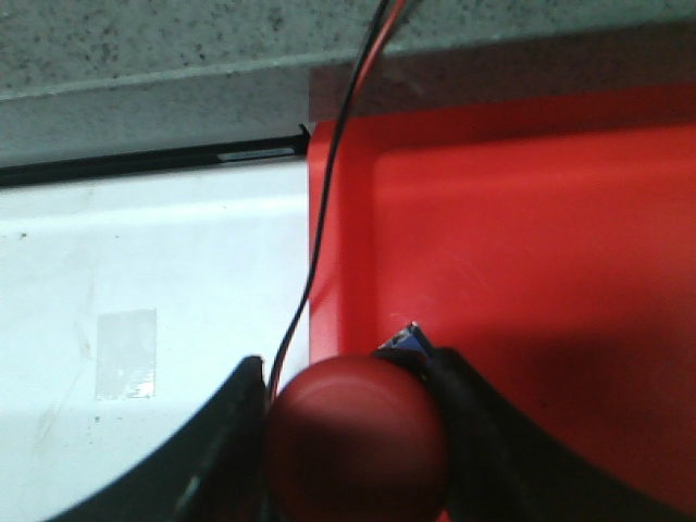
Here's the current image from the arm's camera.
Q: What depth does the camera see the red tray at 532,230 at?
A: I'd estimate 23.1cm.
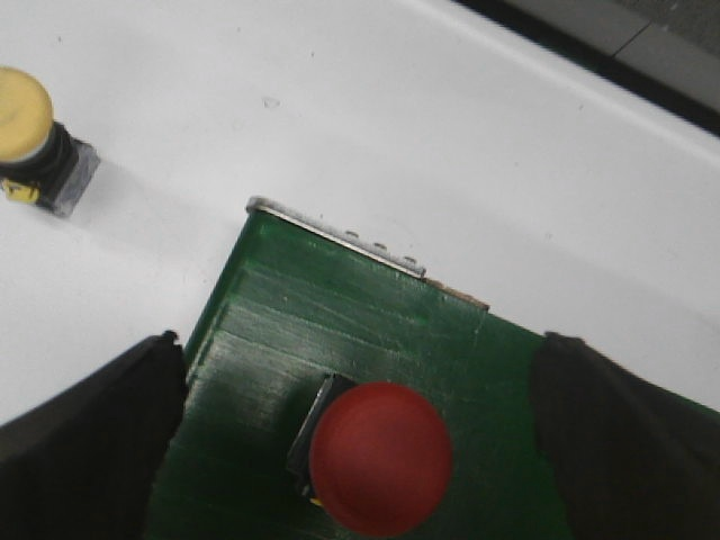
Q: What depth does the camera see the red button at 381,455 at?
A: I'd estimate 15.1cm.
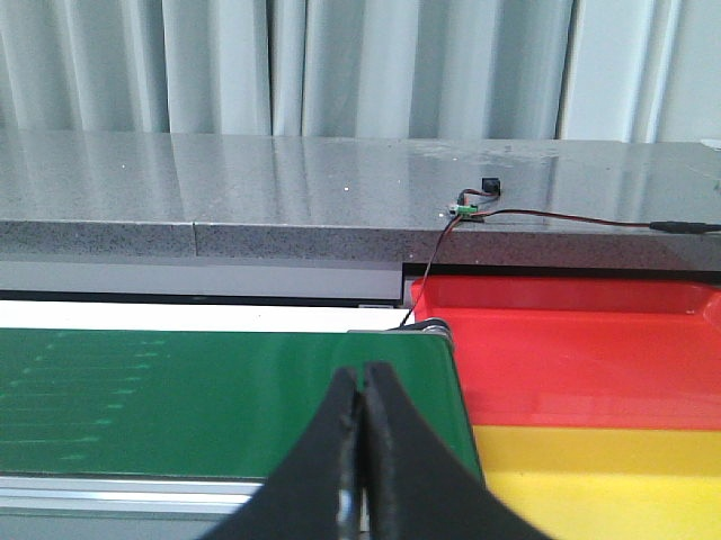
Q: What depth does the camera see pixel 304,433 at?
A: I'd estimate 8.5cm.
